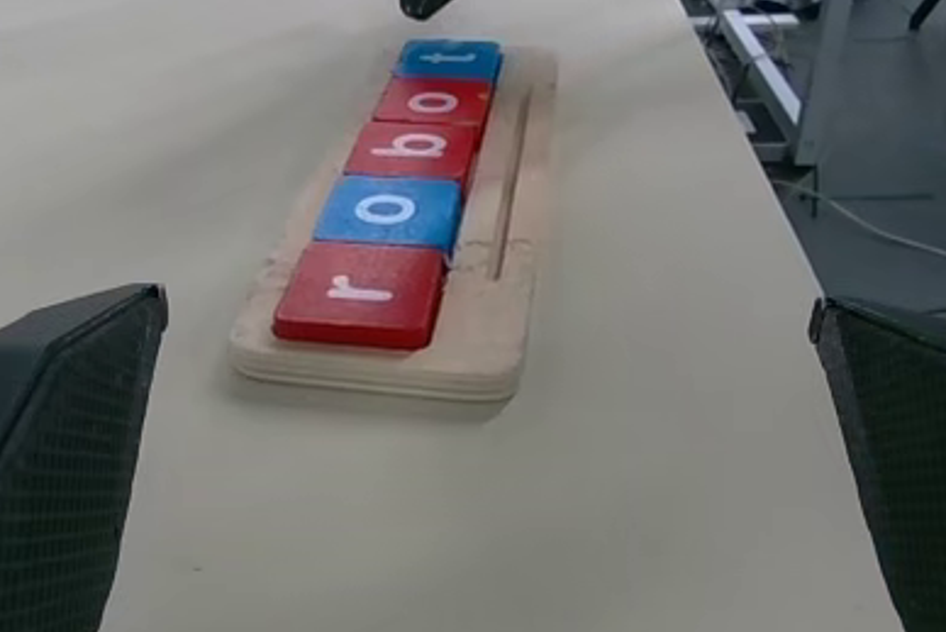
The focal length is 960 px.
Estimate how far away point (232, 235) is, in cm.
23.7
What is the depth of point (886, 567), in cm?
8.9
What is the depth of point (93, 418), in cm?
8.1
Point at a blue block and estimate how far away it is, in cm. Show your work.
Pixel: (386, 211)
Endpoints: (325, 205), (458, 218)
Apparent span = sqrt((458 - 325)**2 + (218 - 205)**2) = 134 px
True span ~ 3.1 cm
Distance from the camera = focal length * true span / apparent span = 960 * 3.1 / 134 = 22.2 cm
